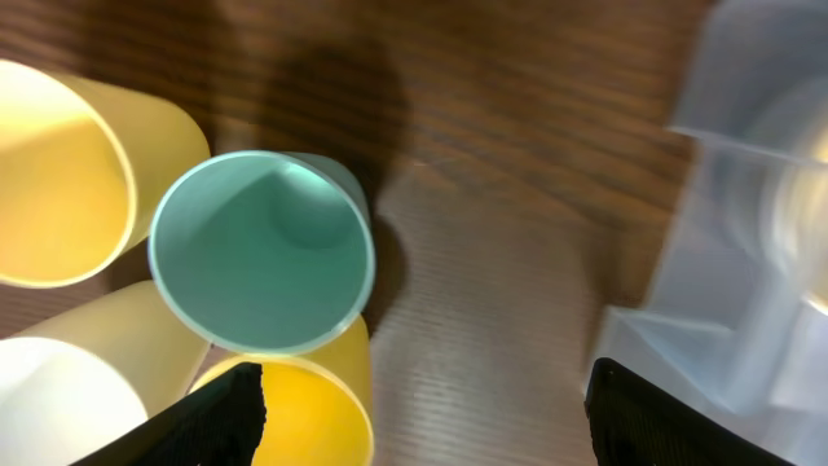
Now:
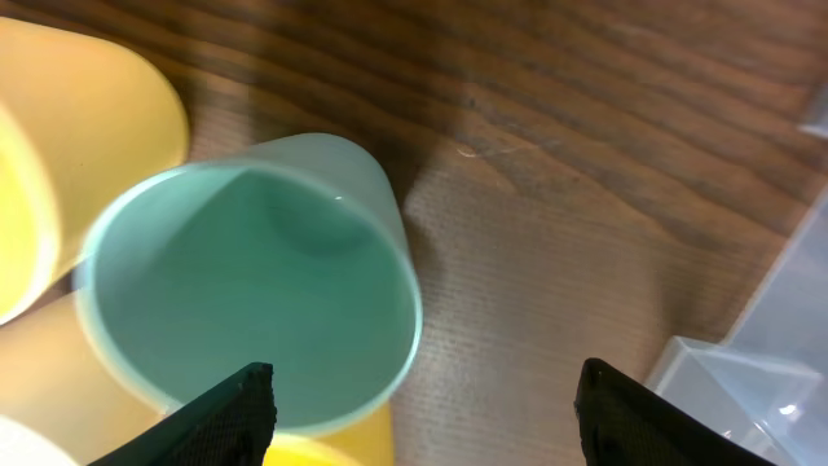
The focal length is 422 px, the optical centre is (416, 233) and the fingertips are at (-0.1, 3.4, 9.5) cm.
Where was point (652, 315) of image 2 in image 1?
[584, 288]
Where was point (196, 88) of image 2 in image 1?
[216, 129]
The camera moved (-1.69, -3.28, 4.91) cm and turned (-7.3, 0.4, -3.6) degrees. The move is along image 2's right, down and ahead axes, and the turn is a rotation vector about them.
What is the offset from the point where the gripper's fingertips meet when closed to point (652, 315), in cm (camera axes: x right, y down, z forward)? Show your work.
Same point in image 1: (584, 288)
Lens distortion: small
Corrected for the turn = (584, 288) rotated by (7.3, -0.4, 3.6) degrees = (577, 244)
Disparity in x = 577 - 652 = -75 px
Pixels from centre = 577 - 416 = 161 px
Depth = (focal length * move right - pixels from centre * move ahead) / disparity = (422 * (-1.69) - 161 * 4.91) / (-75) = (-713.18 - 790.51) / (-75) = -1503.69 / (-75) = 20.0 cm
Right of the camera = (x - centre x) * depth / focal length = (652 - 416) * 20.0 / 422 = 11.2 cm
Down from the camera = (y - centre y) * depth / focal length = (315 - 233) * 20.0 / 422 = 3.9 cm
From the fingertips = (right, down, depth) - fingertips = (11.2, 3.9, 20.0) - (-0.1, 3.4, 9.5) = (11.3, 0.5, 10.5) cm
Between the fingers? no
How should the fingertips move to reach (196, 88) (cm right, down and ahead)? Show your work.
Same point in image 1: (216, 129)
Lens distortion: small
Corrected for the turn = (216, 129) rotated by (7.3, -0.4, 3.6) degrees = (213, 56)
Disparity in y = 56 - 88 = -32 px
Pixels from centre = 56 - 233 = -177 px
Depth = (focal length * move down - pixels from centre * move ahead) / disparity = (422 * (-3.28) - (-177) * 4.91) / (-32) = (-1384.16 - (-869.07)) / (-32) = -515.09 / (-32) = 16.1 cm
Right of the camera ~ -8.6 cm
Down from the camera ~ -5.6 cm
From the fingertips = (right, down, depth) - fingertips = (-8.6, -5.6, 16.1) - (-0.1, 3.4, 9.5) = (-8.5, -9.0, 6.6) cm
Between the fingers? no
